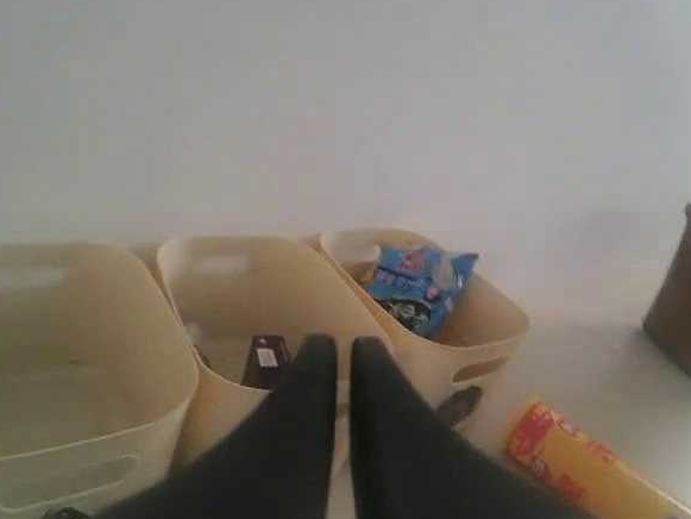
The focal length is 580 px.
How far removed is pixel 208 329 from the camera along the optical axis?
2.144 feet

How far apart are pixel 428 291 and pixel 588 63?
377 mm

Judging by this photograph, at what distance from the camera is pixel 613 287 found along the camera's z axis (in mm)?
1102

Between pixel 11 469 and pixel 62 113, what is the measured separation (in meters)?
0.27

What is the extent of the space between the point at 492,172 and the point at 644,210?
404 mm

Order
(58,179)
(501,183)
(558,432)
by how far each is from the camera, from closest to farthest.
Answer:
(58,179) → (558,432) → (501,183)

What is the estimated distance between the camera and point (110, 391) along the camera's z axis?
550 millimetres

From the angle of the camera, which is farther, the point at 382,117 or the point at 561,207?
the point at 561,207

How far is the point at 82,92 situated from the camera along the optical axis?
1.507ft

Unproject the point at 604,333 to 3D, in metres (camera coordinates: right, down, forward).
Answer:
(0.426, 0.122, 0.968)

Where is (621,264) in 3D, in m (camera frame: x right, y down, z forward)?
(0.511, 0.010, 1.088)

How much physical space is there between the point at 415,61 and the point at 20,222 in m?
0.41

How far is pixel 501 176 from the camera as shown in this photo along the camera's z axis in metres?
0.80

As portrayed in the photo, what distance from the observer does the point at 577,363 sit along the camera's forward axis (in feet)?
2.83

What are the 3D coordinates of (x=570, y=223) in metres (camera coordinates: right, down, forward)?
(0.362, -0.059, 0.941)

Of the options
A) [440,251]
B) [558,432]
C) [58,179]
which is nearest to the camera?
[58,179]

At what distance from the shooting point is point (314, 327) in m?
0.62

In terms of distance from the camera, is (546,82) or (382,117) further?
(546,82)

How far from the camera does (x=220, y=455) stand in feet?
0.23

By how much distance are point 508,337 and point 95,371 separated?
16.74 inches

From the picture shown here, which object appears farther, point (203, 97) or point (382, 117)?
point (382, 117)

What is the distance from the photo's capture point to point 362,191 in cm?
68.3

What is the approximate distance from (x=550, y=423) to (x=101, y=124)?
20.31 inches
